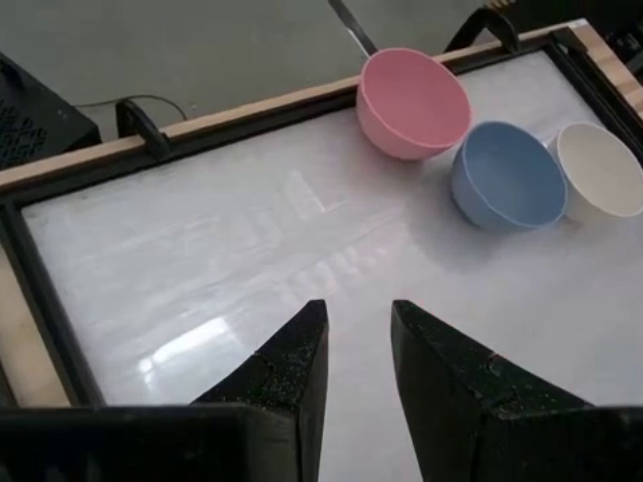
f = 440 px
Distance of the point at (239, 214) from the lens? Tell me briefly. 47.7 centimetres from the camera.
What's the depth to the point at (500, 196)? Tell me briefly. The depth is 57.1 centimetres.
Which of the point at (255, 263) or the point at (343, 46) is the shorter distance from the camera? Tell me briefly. The point at (255, 263).
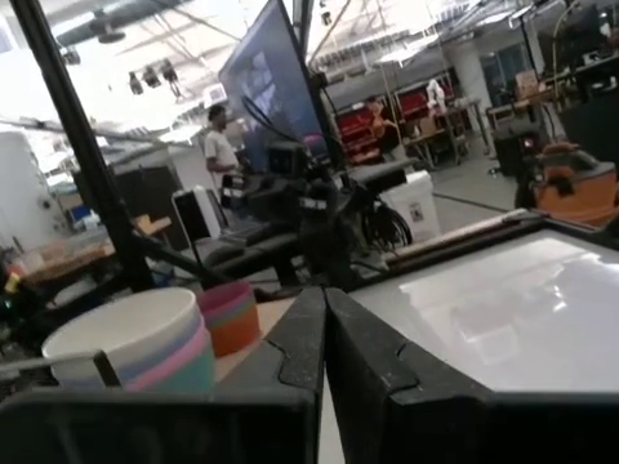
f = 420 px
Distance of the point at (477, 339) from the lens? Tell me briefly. 48.6 centimetres from the camera.
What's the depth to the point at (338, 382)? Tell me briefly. The depth is 8.7 centimetres.
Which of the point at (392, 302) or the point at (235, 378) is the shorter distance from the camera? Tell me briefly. The point at (235, 378).
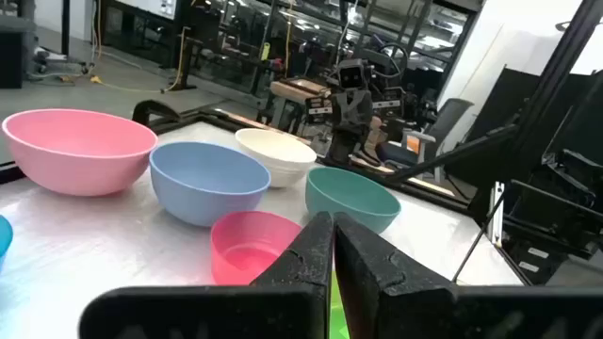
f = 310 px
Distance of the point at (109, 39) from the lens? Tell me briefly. 434.9 centimetres from the camera.
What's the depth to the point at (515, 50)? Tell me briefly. The depth is 345.5 centimetres.
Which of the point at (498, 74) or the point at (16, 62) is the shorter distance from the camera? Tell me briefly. The point at (16, 62).
